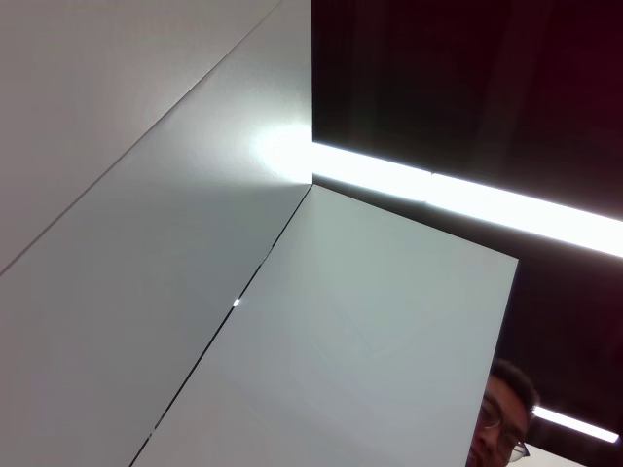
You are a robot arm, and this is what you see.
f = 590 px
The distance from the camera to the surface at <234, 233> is 83 cm.
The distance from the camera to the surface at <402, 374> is 87 cm.
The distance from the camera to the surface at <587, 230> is 176 cm.
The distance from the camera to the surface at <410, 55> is 205 cm.
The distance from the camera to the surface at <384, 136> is 235 cm.
